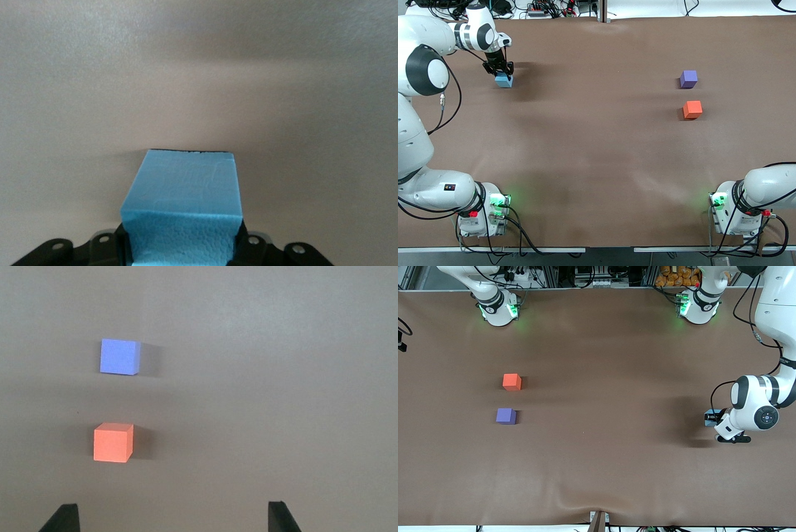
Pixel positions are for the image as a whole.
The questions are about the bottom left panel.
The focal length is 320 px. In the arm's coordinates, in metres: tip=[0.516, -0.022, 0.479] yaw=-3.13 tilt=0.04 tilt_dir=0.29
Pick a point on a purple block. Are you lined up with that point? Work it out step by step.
Purple block: at (120, 355)
Going straight down, the gripper lands at: (196, 390)
Offset right in the picture ≈ -0.133 m
Offset up in the picture ≈ 0.073 m
Picture right, in the arm's axes = (cos(yaw), sin(yaw)) = (cos(-3.13), sin(-3.13)) = (-1.000, -0.012)
Picture up, in the arm's axes = (-sin(yaw), cos(yaw)) = (0.012, -1.000)
Move = offset right · picture right + offset up · picture up = -0.133 · (-1.000, -0.012) + 0.073 · (0.012, -1.000) = (0.134, -0.071) m
Goal = tip + move = (0.516, -0.022) + (0.134, -0.071) = (0.650, -0.093) m
Distance to move = √(0.134² + (-0.071)²) = 0.152 m
Lined up (within 0.02 m)? 0.152 ≥ 0.02, so no
